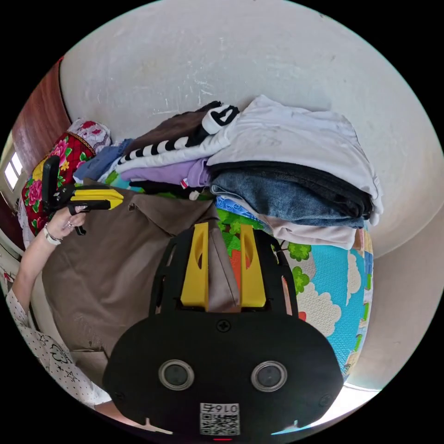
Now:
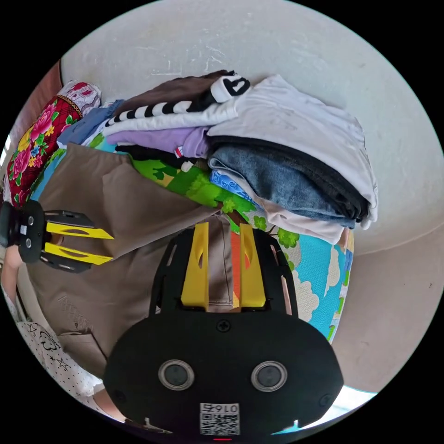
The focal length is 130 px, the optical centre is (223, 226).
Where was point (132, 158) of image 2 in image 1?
[145, 192]
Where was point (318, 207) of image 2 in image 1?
[320, 213]
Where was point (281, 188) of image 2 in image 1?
[278, 202]
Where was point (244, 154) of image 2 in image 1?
[240, 176]
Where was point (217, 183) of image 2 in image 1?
[223, 207]
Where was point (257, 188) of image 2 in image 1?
[256, 206]
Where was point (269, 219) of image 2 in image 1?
[276, 234]
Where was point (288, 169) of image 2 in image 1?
[284, 182]
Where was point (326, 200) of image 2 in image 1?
[327, 204]
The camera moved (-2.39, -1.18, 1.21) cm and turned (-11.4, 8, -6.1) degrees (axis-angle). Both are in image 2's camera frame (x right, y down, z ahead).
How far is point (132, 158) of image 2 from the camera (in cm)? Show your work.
Same point in image 1: (145, 192)
Lens distortion: too large to triangulate
Depth ≈ 31.4 cm
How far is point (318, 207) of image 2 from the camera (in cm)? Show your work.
Same point in image 1: (320, 213)
Lens distortion: too large to triangulate
Depth ≈ 19.6 cm
